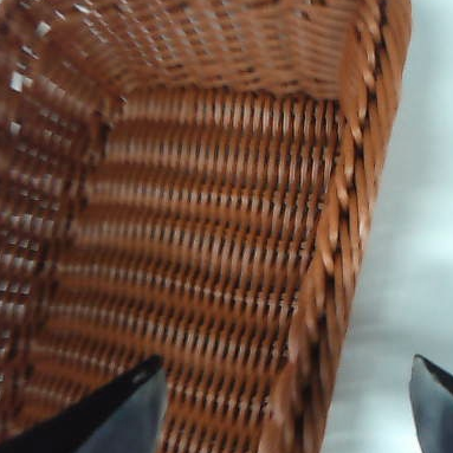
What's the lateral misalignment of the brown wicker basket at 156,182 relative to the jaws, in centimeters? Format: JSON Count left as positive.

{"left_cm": 6.7}

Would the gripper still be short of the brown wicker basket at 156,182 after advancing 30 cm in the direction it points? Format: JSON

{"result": false}

